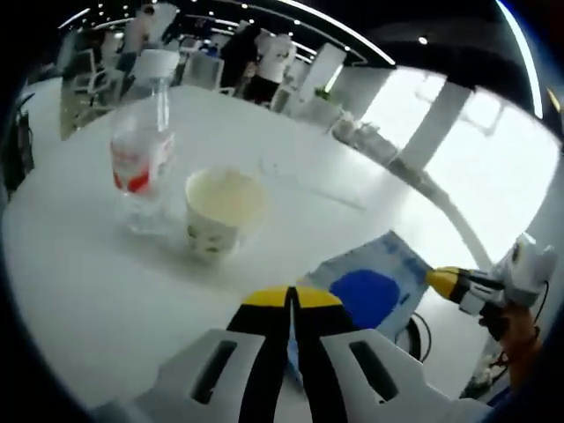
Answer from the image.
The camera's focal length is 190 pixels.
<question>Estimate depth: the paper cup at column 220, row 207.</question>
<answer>Around 6.7 inches</answer>
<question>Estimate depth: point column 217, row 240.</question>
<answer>Around 5.6 inches</answer>
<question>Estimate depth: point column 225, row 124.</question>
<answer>Around 17.9 inches</answer>
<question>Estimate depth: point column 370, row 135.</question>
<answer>Around 98.8 inches</answer>
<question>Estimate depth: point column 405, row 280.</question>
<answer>Around 7.3 inches</answer>
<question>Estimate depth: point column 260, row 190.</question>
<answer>Around 6.7 inches</answer>
